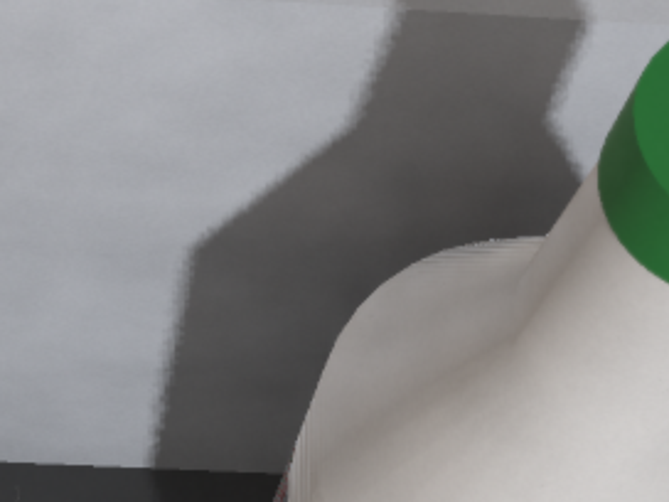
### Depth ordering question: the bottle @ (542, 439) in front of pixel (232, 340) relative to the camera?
yes

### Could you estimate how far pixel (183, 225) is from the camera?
39.9 centimeters

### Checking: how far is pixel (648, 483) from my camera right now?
30.7 centimeters

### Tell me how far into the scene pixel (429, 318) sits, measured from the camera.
32.5 centimeters

